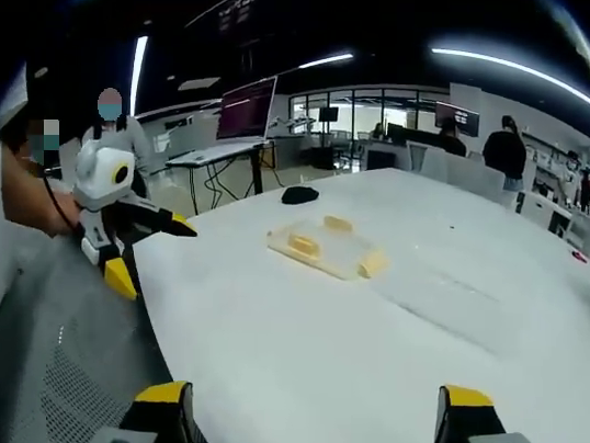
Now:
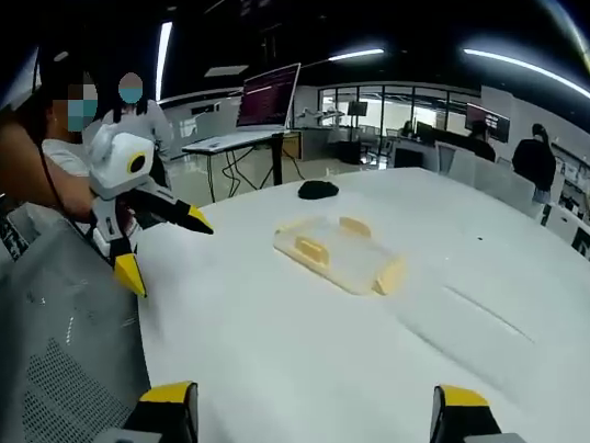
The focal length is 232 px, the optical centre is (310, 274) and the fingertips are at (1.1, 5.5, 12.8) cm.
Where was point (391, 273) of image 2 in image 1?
[374, 260]
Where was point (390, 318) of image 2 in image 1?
[377, 296]
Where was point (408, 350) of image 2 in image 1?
[396, 321]
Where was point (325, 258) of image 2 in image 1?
[316, 251]
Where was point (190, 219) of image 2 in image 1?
[174, 225]
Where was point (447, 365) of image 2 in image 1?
[433, 331]
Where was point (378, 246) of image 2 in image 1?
[361, 238]
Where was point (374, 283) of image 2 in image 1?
[360, 269]
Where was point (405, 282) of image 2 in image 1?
[388, 267]
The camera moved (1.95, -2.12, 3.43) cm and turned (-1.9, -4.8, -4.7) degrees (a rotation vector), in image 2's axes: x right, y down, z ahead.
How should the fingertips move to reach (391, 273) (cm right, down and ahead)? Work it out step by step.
In image 1: (374, 260)
Lens distortion: small
Corrected for the turn = (374, 260) rotated by (1.9, 4.8, 4.7) degrees = (397, 258)
Parallax in y = 258 − 273 = -15 px
Pixels from centre = 258 − 274 = -16 px
Depth = (focal length × move down − pixels from centre × move ahead) / parallax = (232 × (-2.12) − (-16) × 3.43) / (-15) = (-491.84 − (-54.88)) / (-15) = -436.96 / (-15) = 29.1 cm
Right of the camera ≈ 10.6 cm
Down from the camera ≈ -0.1 cm
Offset = (right, down, depth) − fingertips = (10.6, -0.1, 29.1) − (1.1, 5.5, 12.8) = (9.5, -5.6, 16.3) cm
Is that point where the fingertips would close? no
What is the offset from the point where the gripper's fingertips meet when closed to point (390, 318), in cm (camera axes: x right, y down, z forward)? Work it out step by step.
In image 1: (377, 296)
Lens distortion: small
Corrected for the turn = (377, 296) rotated by (1.9, 4.8, 4.7) degrees = (397, 295)
Parallax in y = 295 − 318 = -23 px
Pixels from centre = 295 − 274 = 21 px
Depth = (focal length × move down − pixels from centre × move ahead) / parallax = (232 × (-2.12) − 21 × 3.43) / (-23) = (-491.84 − 72.03) / (-23) = -563.87 / (-23) = 24.5 cm
Right of the camera ≈ 9.0 cm
Down from the camera ≈ 4.9 cm
Offset = (right, down, depth) − fingertips = (9.0, 4.9, 24.5) − (1.1, 5.5, 12.8) = (7.9, -0.6, 11.7) cm
Is that point where the fingertips would close? no
